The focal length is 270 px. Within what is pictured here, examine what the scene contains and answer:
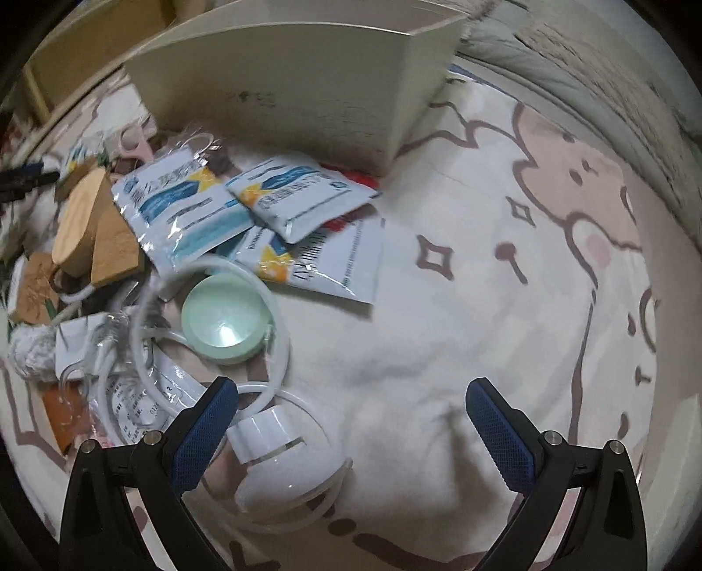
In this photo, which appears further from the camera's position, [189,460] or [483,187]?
[483,187]

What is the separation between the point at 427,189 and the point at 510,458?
18.0 cm

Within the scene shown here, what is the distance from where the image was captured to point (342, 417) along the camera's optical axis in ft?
0.418

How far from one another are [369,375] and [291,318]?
5.1 cm

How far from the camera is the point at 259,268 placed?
139 millimetres

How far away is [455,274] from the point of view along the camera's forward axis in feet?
0.530

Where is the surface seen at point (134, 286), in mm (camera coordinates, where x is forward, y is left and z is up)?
(122, 129, 9)

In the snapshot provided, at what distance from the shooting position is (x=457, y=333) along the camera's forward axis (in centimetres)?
14.8

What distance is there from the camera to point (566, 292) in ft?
0.538

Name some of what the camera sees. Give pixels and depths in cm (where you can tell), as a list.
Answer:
- white yarn ball (29, 355)
- white tube ring (276, 313)
- wooden oval lid (80, 220)
- white cap (284, 457): 11.6 cm

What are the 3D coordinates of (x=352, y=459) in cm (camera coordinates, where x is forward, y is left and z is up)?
(12.0, 0.0, -7.9)

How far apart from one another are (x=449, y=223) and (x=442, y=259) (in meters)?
0.031

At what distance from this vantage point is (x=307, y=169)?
171 mm

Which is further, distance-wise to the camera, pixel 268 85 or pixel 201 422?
pixel 268 85

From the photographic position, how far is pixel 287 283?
13.8cm

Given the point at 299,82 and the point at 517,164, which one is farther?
the point at 517,164

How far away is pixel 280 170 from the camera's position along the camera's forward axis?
16.8cm

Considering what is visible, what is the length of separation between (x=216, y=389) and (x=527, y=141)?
1.275 feet
